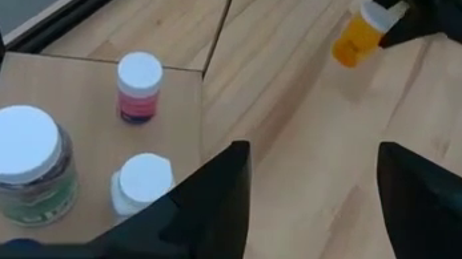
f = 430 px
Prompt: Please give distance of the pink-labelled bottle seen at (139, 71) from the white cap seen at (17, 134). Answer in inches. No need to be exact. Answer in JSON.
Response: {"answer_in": 5}

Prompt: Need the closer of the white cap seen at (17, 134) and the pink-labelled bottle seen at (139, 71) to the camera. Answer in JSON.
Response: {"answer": "white cap"}

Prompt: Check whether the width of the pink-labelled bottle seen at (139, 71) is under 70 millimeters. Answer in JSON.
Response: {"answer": true}

